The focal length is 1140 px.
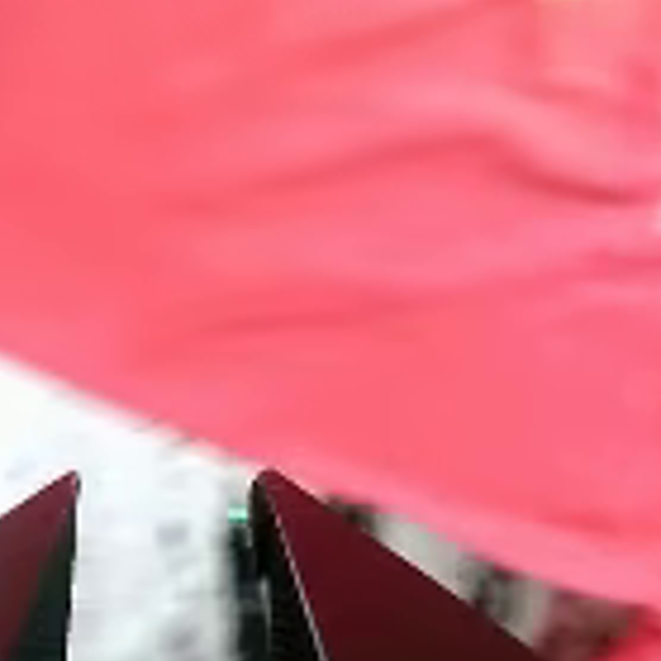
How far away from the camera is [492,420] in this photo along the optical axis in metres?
0.342

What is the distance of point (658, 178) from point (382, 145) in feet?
0.402

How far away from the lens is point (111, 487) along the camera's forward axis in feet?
0.833

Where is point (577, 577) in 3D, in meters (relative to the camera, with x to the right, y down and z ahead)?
(0.090, 0.090, 0.416)

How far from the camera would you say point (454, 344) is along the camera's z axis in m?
0.314

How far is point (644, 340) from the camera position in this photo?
15.06 inches

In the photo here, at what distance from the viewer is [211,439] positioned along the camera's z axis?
0.267 m

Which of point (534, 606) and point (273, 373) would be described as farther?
point (534, 606)

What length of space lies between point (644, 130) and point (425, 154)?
93mm

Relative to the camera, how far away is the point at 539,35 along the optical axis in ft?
0.941

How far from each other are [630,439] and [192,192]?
22.5 cm

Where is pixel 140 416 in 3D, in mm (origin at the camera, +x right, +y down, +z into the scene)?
(-42, 19, 250)

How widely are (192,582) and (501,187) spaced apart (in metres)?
0.128

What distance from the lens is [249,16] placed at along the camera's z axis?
22.6 centimetres

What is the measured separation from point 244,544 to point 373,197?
94mm

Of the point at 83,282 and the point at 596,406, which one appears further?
the point at 596,406

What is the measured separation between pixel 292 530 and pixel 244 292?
0.120m

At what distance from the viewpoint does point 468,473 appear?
1.130ft

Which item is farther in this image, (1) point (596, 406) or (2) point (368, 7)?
(1) point (596, 406)

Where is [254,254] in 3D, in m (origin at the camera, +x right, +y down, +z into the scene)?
(-0.017, -0.017, 0.252)

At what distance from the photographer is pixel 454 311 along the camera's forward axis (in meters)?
0.308
